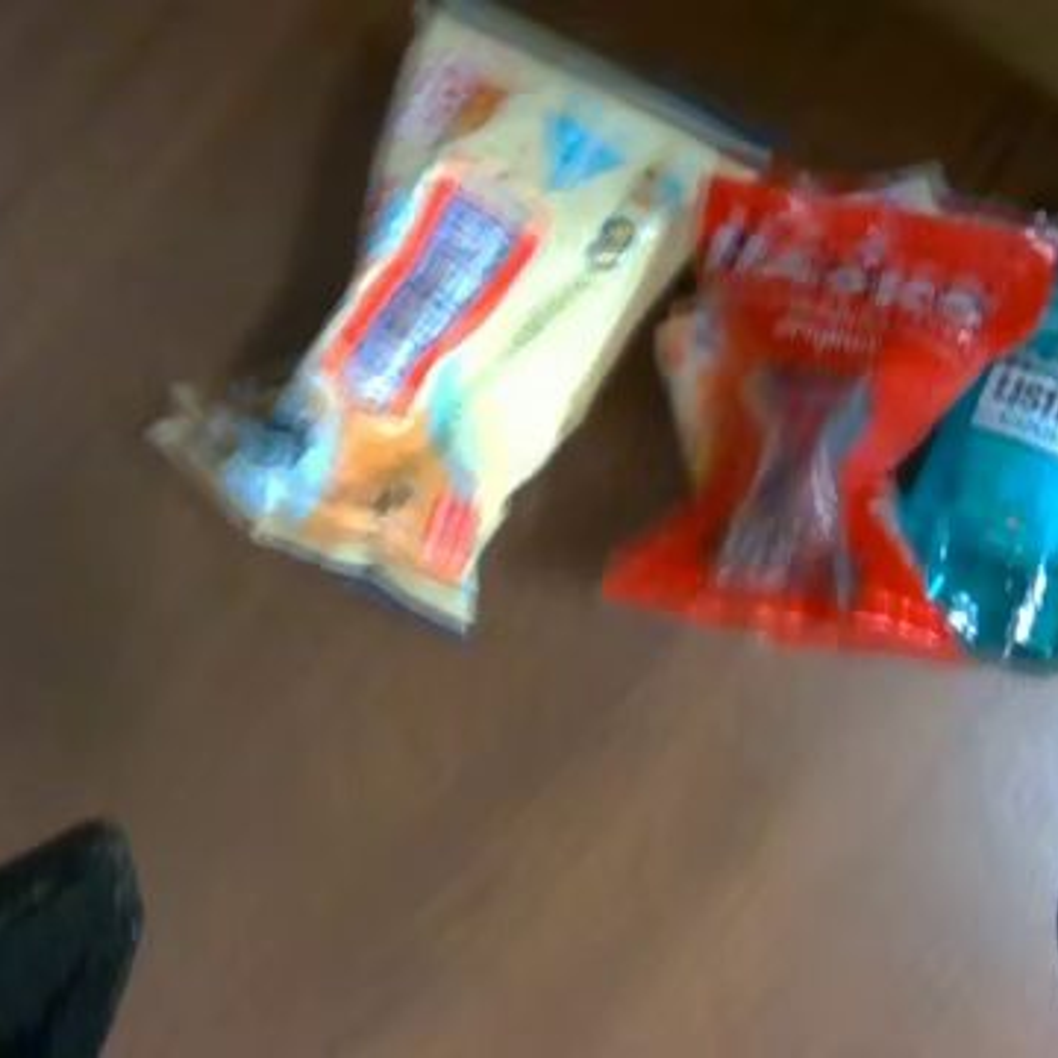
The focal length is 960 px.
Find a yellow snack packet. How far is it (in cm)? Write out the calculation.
Position in the image: (548, 163)
Endpoints: (294, 552), (599, 63)
Apparent size = sqrt((599 - 294)**2 + (552 - 63)**2) = 576 px
Real size ~ 21.5 cm
Depth = focal length * real size / apparent size = 960 * 21.5 / 576 = 35.8 cm
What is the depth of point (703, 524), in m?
0.32
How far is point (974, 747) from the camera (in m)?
0.34
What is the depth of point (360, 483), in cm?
33.1
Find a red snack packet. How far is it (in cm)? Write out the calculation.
Position in the image: (874, 295)
Endpoints: (776, 638), (888, 203)
Apparent size = sqrt((888 - 776)**2 + (638 - 203)**2) = 449 px
Real size ~ 14.1 cm
Depth = focal length * real size / apparent size = 960 * 14.1 / 449 = 30.1 cm
